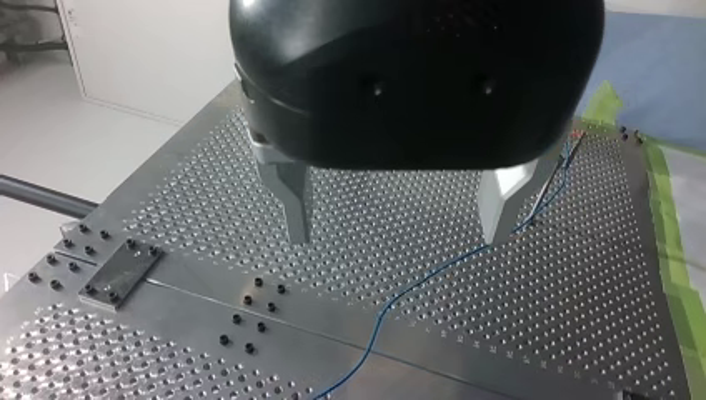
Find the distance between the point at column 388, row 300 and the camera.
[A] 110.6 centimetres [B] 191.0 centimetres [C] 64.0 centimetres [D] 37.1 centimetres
[C] 64.0 centimetres
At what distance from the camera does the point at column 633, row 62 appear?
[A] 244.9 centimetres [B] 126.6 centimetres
[B] 126.6 centimetres
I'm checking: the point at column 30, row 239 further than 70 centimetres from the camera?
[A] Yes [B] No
[A] Yes
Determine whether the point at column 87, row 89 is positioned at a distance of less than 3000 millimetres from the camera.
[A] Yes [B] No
[A] Yes
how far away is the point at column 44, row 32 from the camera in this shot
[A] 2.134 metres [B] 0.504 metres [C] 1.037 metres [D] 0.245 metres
[A] 2.134 metres
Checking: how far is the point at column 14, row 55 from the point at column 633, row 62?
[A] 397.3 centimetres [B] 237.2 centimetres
[B] 237.2 centimetres
